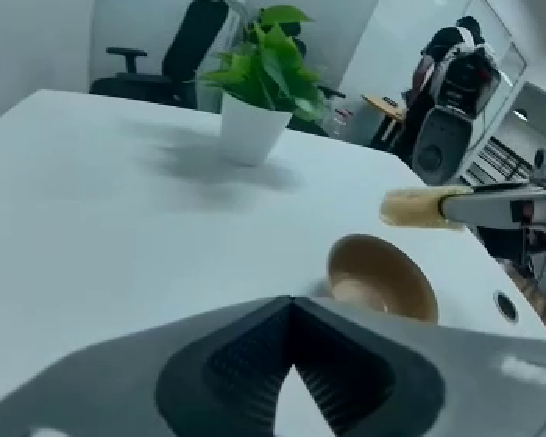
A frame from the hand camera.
what depth is the bowl near x=379, y=275 at
Answer: About 239 millimeters
Which one is closer up, pixel x=443, y=49 or pixel x=339, y=108?
Answer: Pixel x=443, y=49
Work out whether pixel x=448, y=83 or pixel x=496, y=175 is the more distant one.
Answer: Pixel x=496, y=175
Distance, the bowl near x=379, y=275 to pixel x=471, y=116?
Answer: About 1332 millimeters
So how far is pixel x=381, y=242 from pixel x=496, y=175?
Answer: About 4189 millimeters
Between pixel x=471, y=116 and pixel x=381, y=242, what's closest to the camera?
Answer: Pixel x=381, y=242
